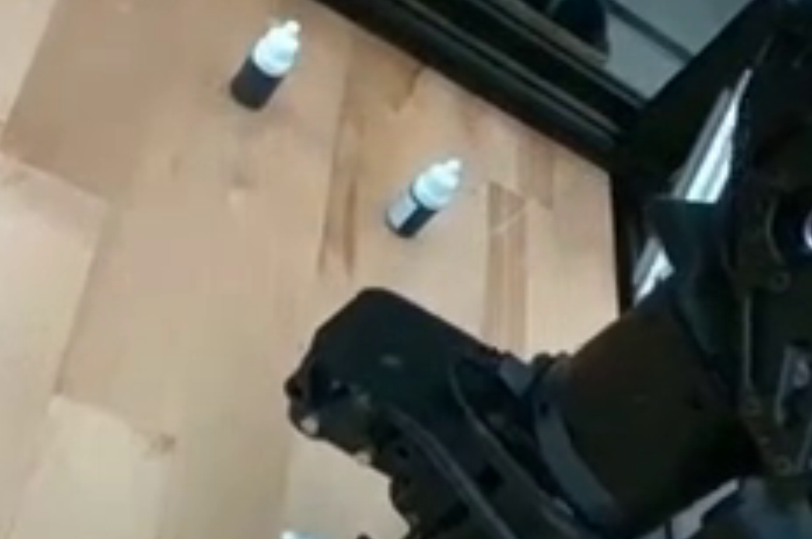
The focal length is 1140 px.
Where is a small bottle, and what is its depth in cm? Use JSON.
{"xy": [271, 57], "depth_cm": 53.9}
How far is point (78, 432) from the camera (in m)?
0.413
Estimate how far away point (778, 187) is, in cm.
26.8
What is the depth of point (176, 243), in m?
0.486
